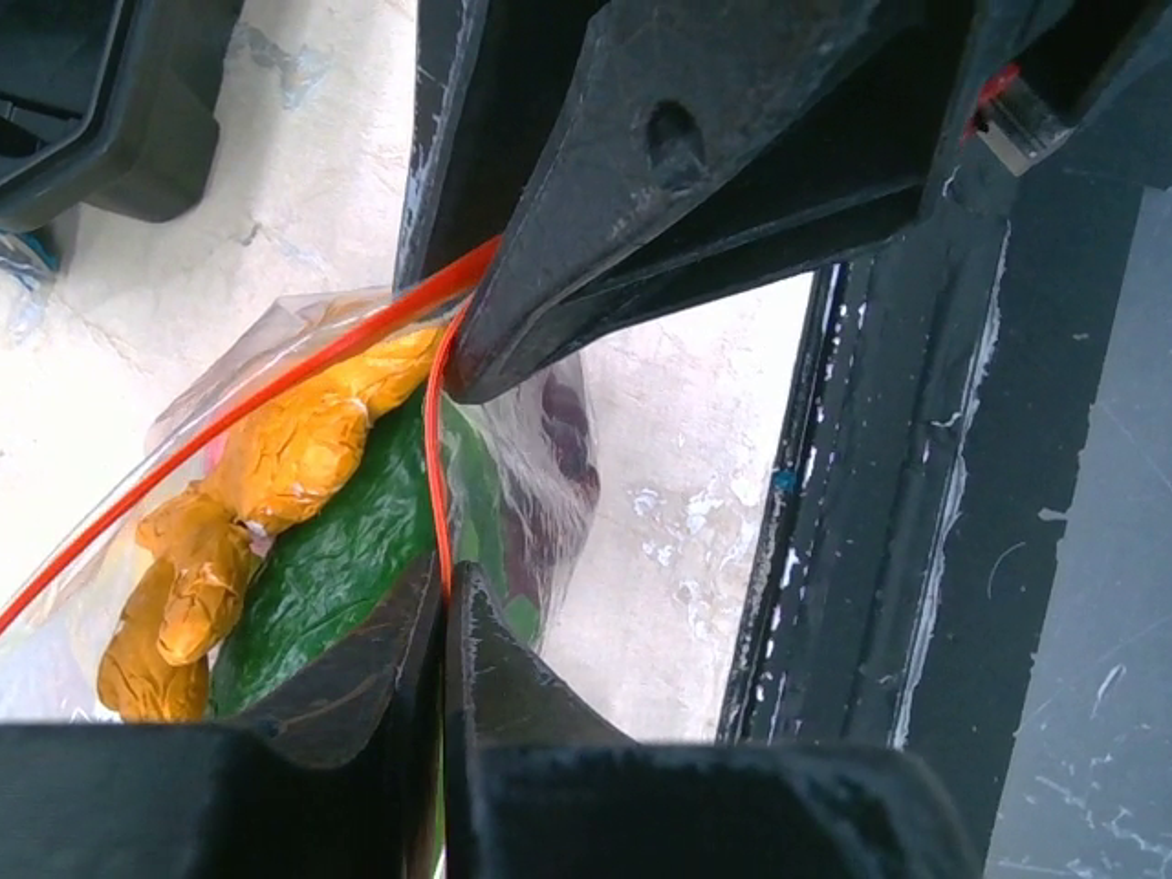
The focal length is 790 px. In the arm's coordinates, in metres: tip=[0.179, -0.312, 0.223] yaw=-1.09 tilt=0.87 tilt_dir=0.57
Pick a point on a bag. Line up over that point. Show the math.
Bag: pixel (238, 553)
Going straight down, the gripper lands at: (520, 509)
Gap right in the picture ≈ -0.058 m
Gap up in the picture ≈ -0.001 m
Picture right, in the arm's axes = (cos(yaw), sin(yaw)) = (cos(-1.09), sin(-1.09)) = (0.462, -0.887)
Picture up, in the arm's axes = (-sin(yaw), cos(yaw)) = (0.887, 0.462)
Move = gap right * picture right + gap up * picture up = -0.058 * (0.462, -0.887) + (-0.001) * (0.887, 0.462) = (-0.028, 0.051) m
Target = tip + move = (0.179, -0.312) + (-0.028, 0.051) = (0.151, -0.261) m
Length of the move = sqrt((-0.028)^2 + 0.051^2) = 0.058 m
Lined up before moving (within 0.02 m)? 0.058 >= 0.02, so no
